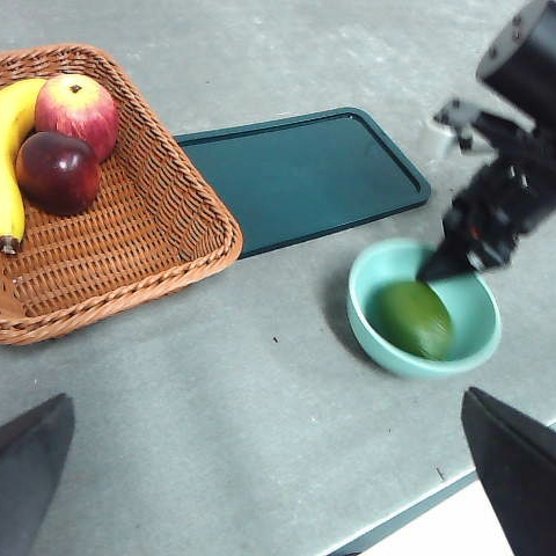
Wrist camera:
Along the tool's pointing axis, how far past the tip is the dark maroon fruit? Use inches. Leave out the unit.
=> 11.9
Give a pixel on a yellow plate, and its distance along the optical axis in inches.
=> not found
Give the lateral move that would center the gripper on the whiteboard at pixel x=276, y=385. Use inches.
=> not found
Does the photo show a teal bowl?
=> yep
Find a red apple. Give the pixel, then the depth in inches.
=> x=78, y=107, 17.0 inches
